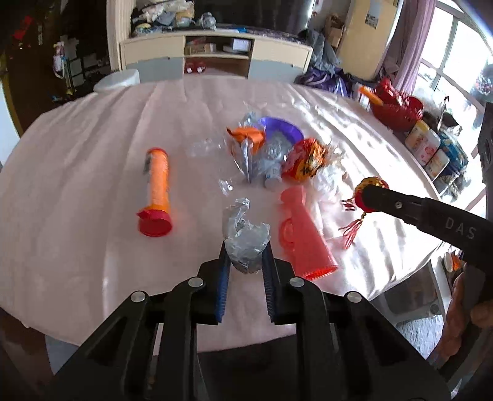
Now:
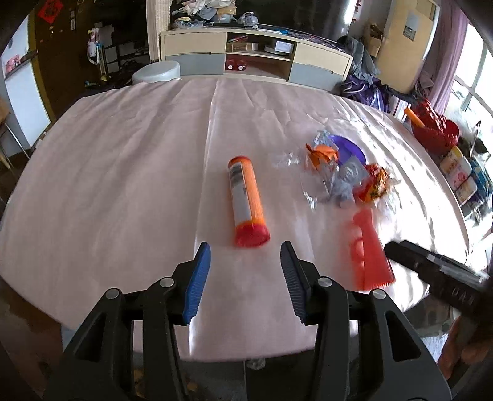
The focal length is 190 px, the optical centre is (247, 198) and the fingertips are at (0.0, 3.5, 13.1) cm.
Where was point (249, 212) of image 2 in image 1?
[149, 200]
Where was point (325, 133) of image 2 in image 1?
[251, 115]
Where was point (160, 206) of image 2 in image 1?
[85, 206]
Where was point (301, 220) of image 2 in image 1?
[213, 205]
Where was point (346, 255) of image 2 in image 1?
[271, 240]
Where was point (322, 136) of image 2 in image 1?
[246, 118]
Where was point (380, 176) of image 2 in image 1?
[313, 150]
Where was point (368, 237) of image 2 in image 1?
[298, 219]
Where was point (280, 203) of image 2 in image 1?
[194, 191]
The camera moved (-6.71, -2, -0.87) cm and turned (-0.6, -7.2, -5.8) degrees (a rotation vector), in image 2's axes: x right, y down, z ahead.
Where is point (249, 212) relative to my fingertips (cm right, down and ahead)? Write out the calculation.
Match in image 1: (149, 200)
Lens distortion: too large to triangulate
Estimated depth ~ 16.5 cm
Right of the camera = (x - centre x) * depth / focal length = (249 - 247) * 16.5 / 190 = 0.2 cm
Down from the camera = (y - centre y) * depth / focal length = (212 - 198) * 16.5 / 190 = 1.2 cm
Offset = (right, down, depth) - fingertips = (0.2, 1.2, 16.5) - (0.0, 3.5, 13.1) = (0.2, -2.3, 3.4) cm
Between the fingers? no
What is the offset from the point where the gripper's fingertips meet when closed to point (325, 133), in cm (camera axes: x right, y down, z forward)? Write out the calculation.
Match in image 1: (251, 115)
Lens distortion: too large to triangulate
Estimated depth ~ 25.1 cm
Right of the camera ~ 11.5 cm
Down from the camera ~ -9.6 cm
Offset = (right, down, depth) - fingertips = (11.5, -9.6, 25.1) - (0.0, 3.5, 13.1) = (11.5, -13.1, 12.0) cm
Between the fingers? no
